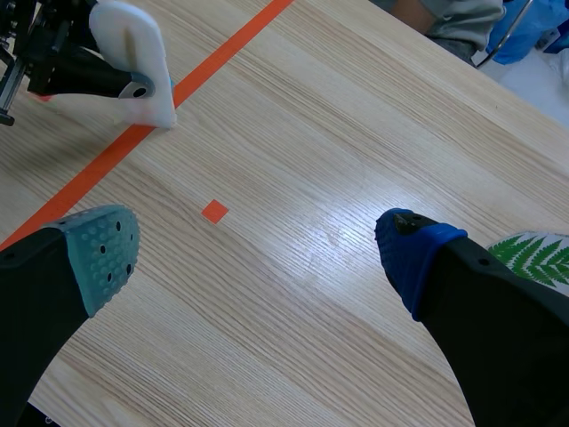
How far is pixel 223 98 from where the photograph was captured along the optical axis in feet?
1.297

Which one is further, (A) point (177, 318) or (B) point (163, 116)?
(B) point (163, 116)

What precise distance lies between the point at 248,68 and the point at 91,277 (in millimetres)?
369

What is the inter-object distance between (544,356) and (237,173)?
32.7 cm

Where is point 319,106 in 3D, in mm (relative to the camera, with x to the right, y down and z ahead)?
(36, -127, 418)

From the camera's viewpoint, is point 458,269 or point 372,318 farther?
point 372,318

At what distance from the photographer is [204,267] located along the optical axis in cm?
32.6

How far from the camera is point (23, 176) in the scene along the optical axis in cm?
32.1

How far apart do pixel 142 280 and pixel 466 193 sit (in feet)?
1.210

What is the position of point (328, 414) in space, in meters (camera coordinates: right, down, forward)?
(0.034, 0.177, 0.302)

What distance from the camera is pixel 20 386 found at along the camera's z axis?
7.6cm

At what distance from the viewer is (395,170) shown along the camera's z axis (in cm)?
40.7

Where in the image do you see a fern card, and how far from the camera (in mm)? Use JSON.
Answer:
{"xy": [533, 257], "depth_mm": 312}

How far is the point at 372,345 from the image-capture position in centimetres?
33.0

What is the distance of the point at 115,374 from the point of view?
28.1cm

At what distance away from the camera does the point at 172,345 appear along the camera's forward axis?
297 mm

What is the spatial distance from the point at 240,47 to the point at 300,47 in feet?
0.252

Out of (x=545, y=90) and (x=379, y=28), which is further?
(x=545, y=90)
